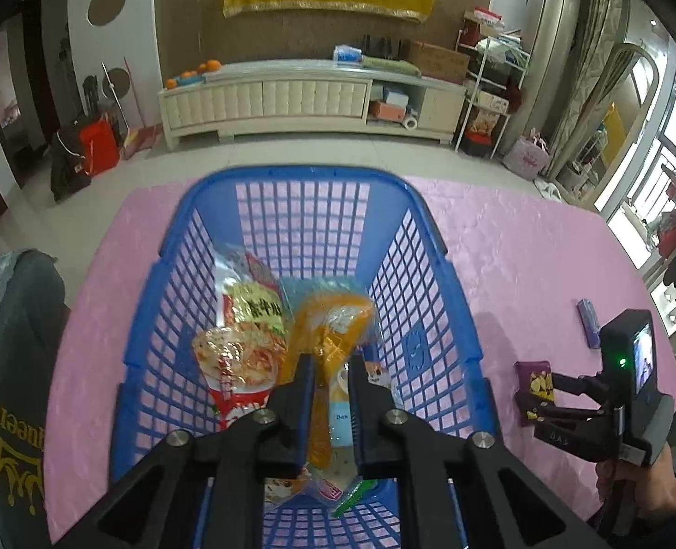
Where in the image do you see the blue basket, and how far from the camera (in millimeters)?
[423, 264], 196 millimeters

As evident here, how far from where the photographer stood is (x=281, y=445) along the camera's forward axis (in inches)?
2.63

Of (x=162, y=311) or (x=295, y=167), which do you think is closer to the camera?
(x=162, y=311)

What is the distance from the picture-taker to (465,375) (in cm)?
13.1

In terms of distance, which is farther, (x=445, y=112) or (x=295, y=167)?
(x=445, y=112)

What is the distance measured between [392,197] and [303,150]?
1239mm

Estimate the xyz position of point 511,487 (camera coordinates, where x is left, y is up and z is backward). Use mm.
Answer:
(-46, -54, -47)

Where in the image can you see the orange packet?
(326, 328)

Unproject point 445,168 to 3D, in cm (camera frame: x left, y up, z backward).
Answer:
(-57.9, 57.1, -136.6)

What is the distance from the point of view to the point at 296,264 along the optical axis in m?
0.28

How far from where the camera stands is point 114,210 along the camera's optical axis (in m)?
0.99

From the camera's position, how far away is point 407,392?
0.636 ft

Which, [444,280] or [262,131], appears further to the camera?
[262,131]

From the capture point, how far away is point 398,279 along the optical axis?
0.23m

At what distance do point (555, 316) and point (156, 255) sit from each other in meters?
0.55

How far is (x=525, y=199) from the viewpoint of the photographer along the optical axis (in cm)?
48.1

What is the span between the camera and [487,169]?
1.46 metres

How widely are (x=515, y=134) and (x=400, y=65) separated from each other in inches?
34.49

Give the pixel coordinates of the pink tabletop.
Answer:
[510,237]

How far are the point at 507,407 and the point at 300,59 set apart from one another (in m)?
1.81
